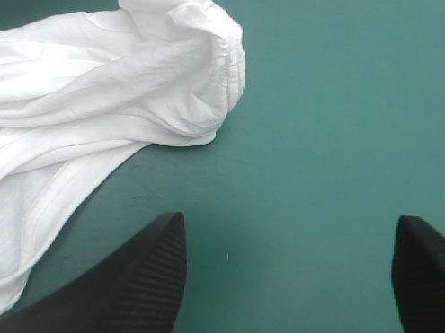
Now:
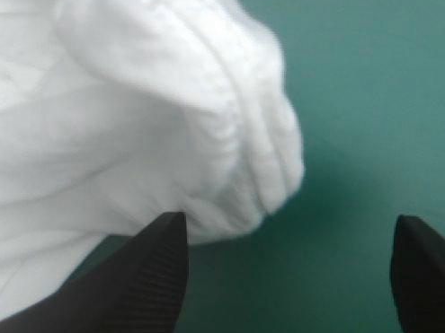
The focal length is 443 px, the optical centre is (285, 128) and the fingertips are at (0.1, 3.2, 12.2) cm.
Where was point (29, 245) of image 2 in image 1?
[100, 146]
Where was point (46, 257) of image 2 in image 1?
[106, 155]
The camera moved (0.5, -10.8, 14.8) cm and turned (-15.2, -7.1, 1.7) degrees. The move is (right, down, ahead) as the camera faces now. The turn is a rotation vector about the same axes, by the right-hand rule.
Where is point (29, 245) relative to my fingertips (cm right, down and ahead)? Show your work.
Match in image 1: (100, 146)
Lens distortion: small
Corrected for the turn = (100, 146) rotated by (15.2, 7.1, -1.7) degrees = (157, 33)
Parallax in y = 33 − 245 = -212 px
Pixels from centre = 33 − 128 = -95 px
Depth = (focal length × move down − pixels from centre × move ahead) ÷ parallax = (443 × (-10.8) − (-95) × 14.8) ÷ (-212) = (-4784.4 − (-1406)) ÷ (-212) = -3378.4 ÷ (-212) = 15.9 cm
Right of the camera = (x − centre x) × depth ÷ focal length = (29 − 285) × 15.9 ÷ 443 = -9.2 cm
Down from the camera = (y − centre y) × depth ÷ focal length = (245 − 128) × 15.9 ÷ 443 = 4.2 cm
From the fingertips = (right, down, depth) − fingertips = (-9.2, 4.2, 15.9) − (0.1, 3.2, 12.2) = (-9.3, 1.0, 3.7) cm
Between the fingers? no
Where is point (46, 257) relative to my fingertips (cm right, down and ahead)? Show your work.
Match in image 1: (106, 155)
Lens distortion: small
Corrected for the turn = (106, 155) rotated by (15.2, 7.1, -1.7) degrees = (164, 42)
Parallax in y = 42 − 257 = -215 px
Pixels from centre = 42 − 128 = -86 px
Depth = (focal length × move down − pixels from centre × move ahead) ÷ parallax = (443 × (-10.8) − (-86) × 14.8) ÷ (-215) = (-4784.4 − (-1272.8)) ÷ (-215) = -3511.6 ÷ (-215) = 16.3 cm
Right of the camera = (x − centre x) × depth ÷ focal length = (46 − 285) × 16.3 ÷ 443 = -8.8 cm
Down from the camera = (y − centre y) × depth ÷ focal length = (257 − 128) × 16.3 ÷ 443 = 4.7 cm
From the fingertips = (right, down, depth) − fingertips = (-8.8, 4.7, 16.3) − (0.1, 3.2, 12.2) = (-8.9, 1.5, 4.1) cm
Between the fingers? no
